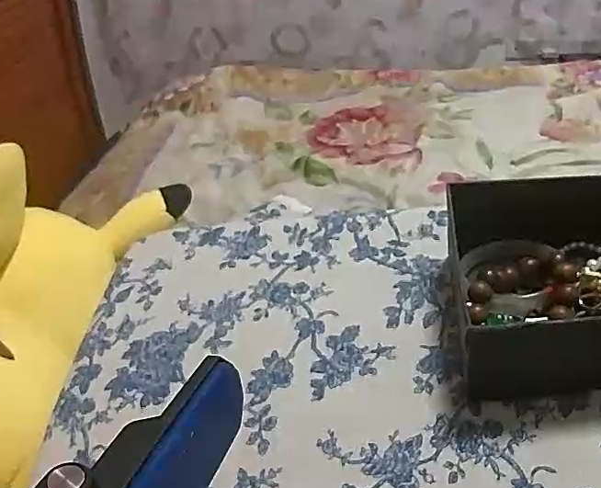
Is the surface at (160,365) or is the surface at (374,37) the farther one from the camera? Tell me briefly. The surface at (374,37) is the farther one.
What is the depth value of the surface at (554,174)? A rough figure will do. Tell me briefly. Roughly 0.95 m.
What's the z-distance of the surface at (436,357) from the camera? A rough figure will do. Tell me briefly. Approximately 0.30 m.
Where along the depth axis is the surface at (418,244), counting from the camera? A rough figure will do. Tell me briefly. That's 0.39 m.
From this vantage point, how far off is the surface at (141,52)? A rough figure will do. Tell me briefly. It's 2.16 m away.
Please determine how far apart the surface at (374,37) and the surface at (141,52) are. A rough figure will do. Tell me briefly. Looks like 0.95 m.
